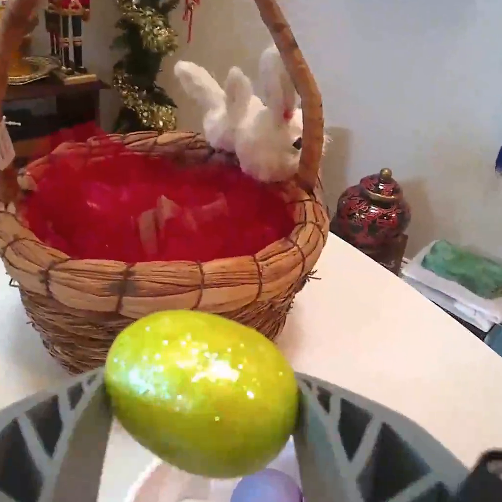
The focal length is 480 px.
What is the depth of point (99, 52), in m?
1.282
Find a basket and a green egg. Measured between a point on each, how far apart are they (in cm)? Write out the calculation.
Basket: pixel (79, 302), depth ≈ 26.1 cm
Green egg: pixel (201, 387), depth ≈ 9.3 cm
Offset across the image ≈ 6.7 cm
Depth offset = 26.1 − 9.3 = 16.8 cm
Distance = √(offset across the image² + depth offset²) = √(6.7² + 16.8²) = 18.1 cm
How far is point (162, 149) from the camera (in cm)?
42.5
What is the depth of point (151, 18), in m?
1.206
